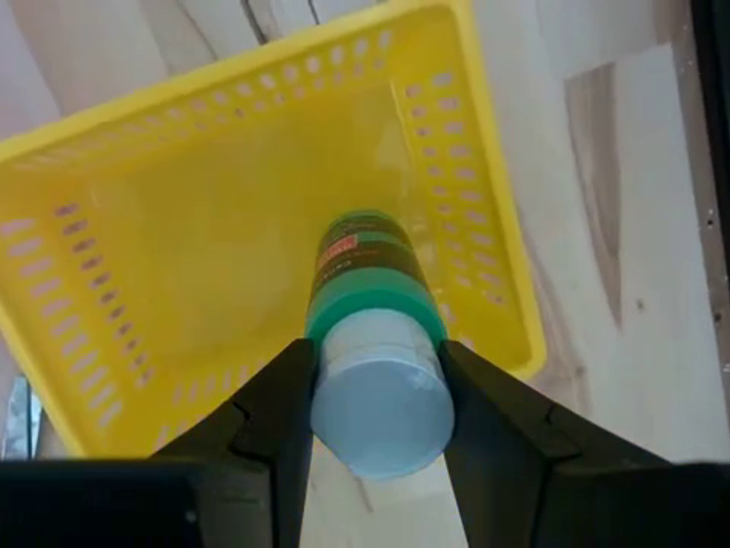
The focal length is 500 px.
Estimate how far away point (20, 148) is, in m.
0.133
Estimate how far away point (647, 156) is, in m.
0.190
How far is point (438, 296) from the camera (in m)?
0.199
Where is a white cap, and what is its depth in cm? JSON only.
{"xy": [380, 404], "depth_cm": 8.8}
